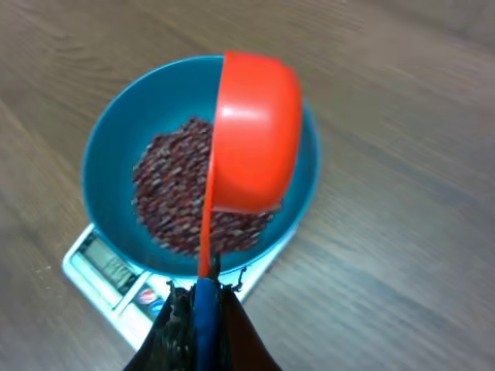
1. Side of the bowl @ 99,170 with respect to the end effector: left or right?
left
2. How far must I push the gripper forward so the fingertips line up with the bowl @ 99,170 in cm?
16.6
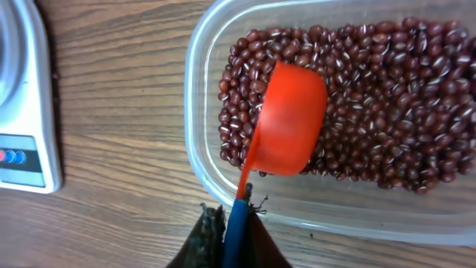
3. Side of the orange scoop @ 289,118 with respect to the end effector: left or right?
right
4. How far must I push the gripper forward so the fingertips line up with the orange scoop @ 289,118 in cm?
3.3
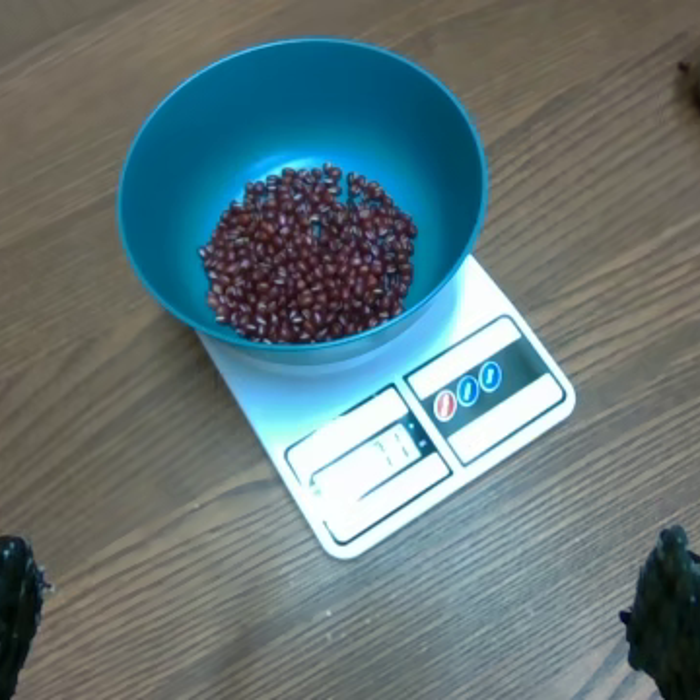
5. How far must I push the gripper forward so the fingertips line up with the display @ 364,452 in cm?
19.5
